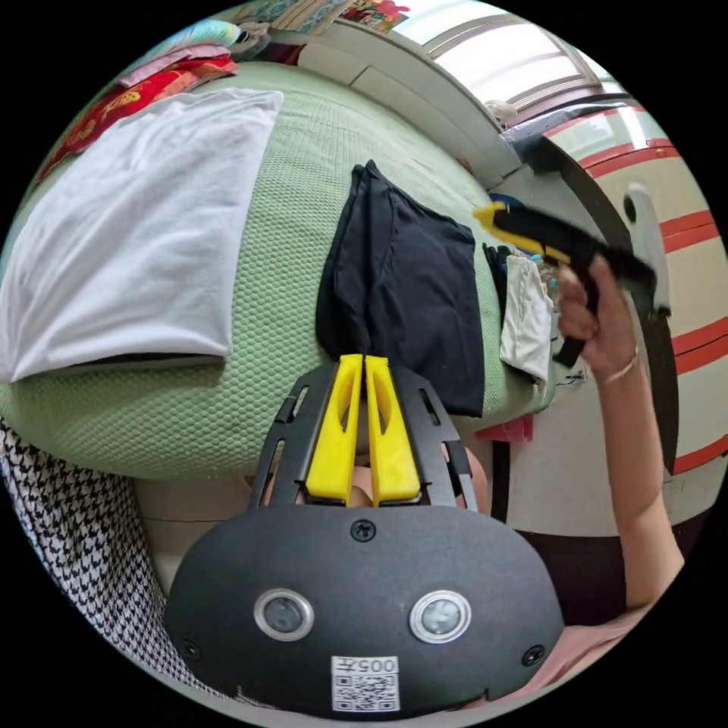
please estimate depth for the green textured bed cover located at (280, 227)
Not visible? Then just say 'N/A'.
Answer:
221 millimetres.
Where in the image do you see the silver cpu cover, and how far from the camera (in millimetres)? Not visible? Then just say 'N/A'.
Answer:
N/A
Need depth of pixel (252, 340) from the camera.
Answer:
201 millimetres.
